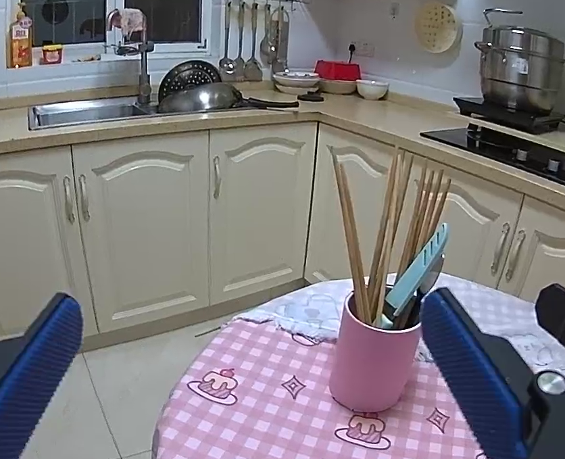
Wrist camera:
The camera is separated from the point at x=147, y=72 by 1464 millimetres.
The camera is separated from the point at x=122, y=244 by 1237 millimetres.
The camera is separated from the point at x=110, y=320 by 1323 millimetres.
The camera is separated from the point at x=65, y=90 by 1437 millimetres.
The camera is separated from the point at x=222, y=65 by 1758 millimetres.
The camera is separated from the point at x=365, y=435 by 369 millimetres.
